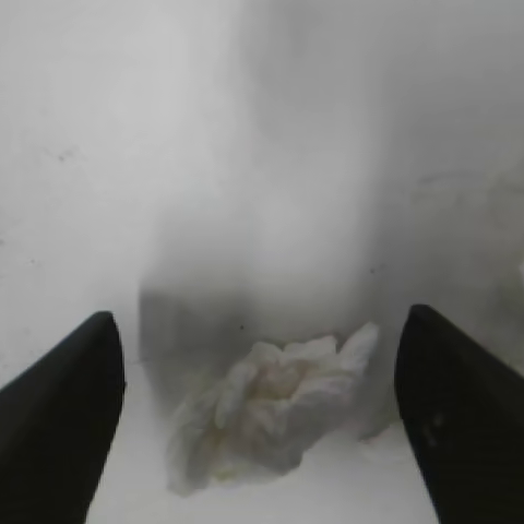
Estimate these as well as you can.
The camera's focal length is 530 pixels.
Estimate the paper wad near 270,409's real width, not how big it looks in the image.
Answer: 0.047 m
